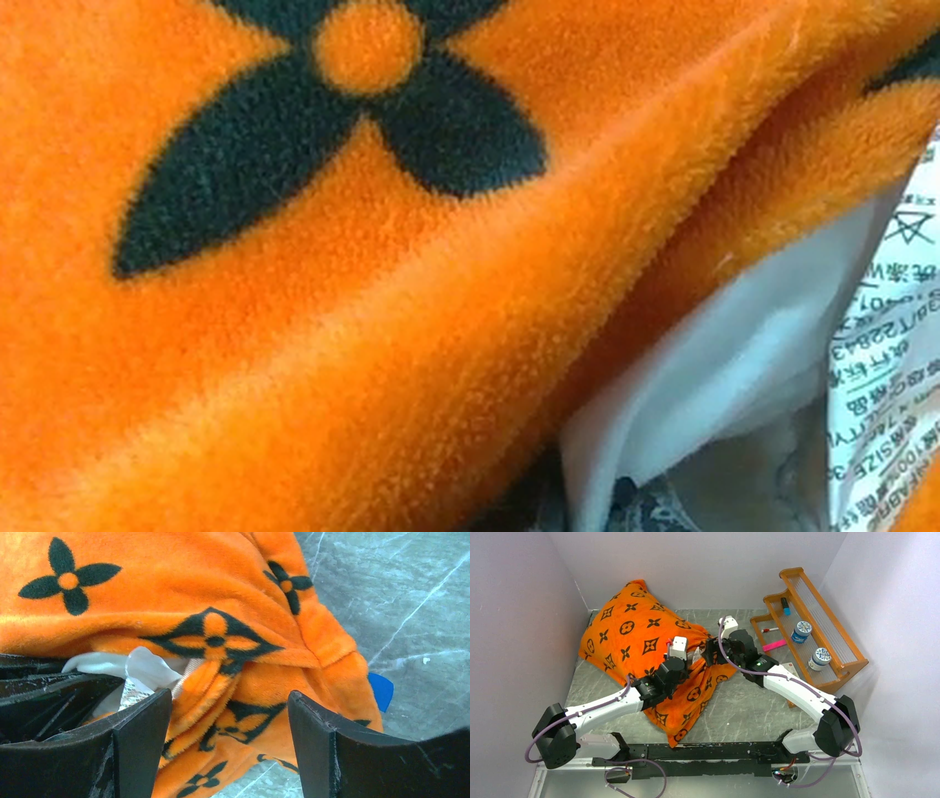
**In the actual world, the pillow at 712,367 is how far from pixel 72,358?**
6.8 centimeters

**In the actual world, pixel 505,281 is how far from pixel 338,42?**
3.3 centimeters

**In the actual world, pixel 669,270 is how far from pixel 872,177?**
3.1 centimeters

**In the actual world, pixel 467,272 is how far from pixel 21,131?**
4.8 centimeters

**Estimate depth: the pillow at 712,367.**
11.1 centimeters

**Pixel 872,177 — depth?**
11.3 centimeters

